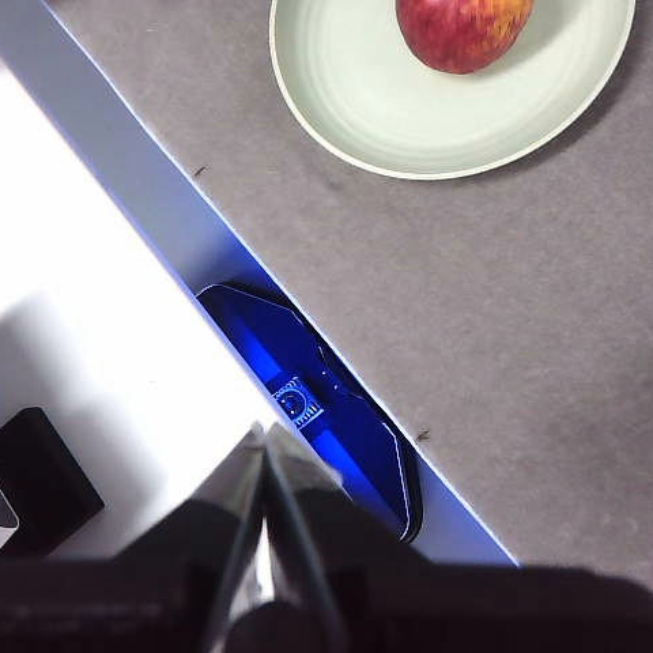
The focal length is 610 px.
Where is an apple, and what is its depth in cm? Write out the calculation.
Location: (463, 30)
Edge pixels: (404, 37), (516, 37)
Size in pixels = 516 - 404 = 112 px
Real size: about 5.9 cm
Depth = focal length * real size / size in pixels = 610 * 5.9 / 112 = 32.1 cm
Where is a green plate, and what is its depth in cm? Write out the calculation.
Location: (392, 116)
Edge pixels: (282, 89), (600, 89)
Size in pixels = 600 - 282 = 318 px
Real size: about 17.9 cm
Depth = focal length * real size / size in pixels = 610 * 17.9 / 318 = 34.3 cm
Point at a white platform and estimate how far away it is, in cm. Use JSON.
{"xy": [25, 299], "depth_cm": 41.9}
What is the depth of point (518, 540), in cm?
33.7
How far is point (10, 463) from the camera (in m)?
0.393
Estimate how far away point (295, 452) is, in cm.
11.9
